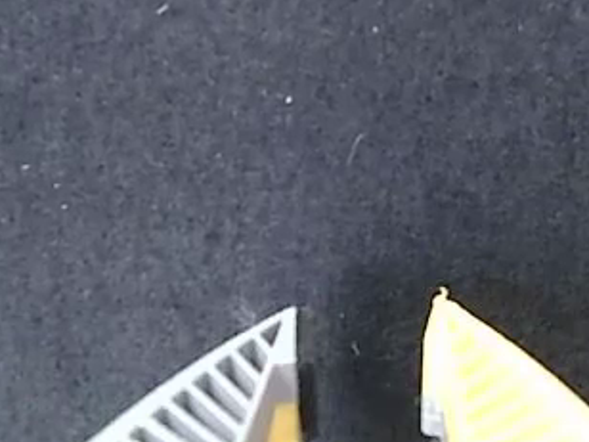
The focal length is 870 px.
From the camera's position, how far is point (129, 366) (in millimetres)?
143

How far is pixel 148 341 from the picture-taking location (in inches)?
5.58

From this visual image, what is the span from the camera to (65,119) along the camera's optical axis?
144mm

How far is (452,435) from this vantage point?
0.101 m

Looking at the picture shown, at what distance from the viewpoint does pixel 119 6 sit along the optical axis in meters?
0.141

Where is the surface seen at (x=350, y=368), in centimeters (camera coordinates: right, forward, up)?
(0.9, 13.5, -2.3)

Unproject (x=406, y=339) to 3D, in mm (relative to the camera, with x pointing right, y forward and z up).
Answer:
(17, 133, -18)

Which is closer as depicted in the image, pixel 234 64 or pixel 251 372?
pixel 251 372

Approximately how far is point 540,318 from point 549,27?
0.044 m

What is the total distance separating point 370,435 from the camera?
0.135m

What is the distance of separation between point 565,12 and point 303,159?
0.149ft

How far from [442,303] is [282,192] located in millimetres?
30

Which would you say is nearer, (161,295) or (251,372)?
(251,372)

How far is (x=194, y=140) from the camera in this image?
139 mm

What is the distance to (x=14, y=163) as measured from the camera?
14.6 cm

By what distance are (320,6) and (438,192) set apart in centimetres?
3.4

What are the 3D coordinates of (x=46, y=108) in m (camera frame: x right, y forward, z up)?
(-0.040, 0.144, 0.018)

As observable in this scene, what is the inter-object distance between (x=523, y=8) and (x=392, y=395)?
0.062 meters

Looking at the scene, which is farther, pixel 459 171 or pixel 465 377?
pixel 459 171

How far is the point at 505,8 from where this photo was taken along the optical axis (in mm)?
129
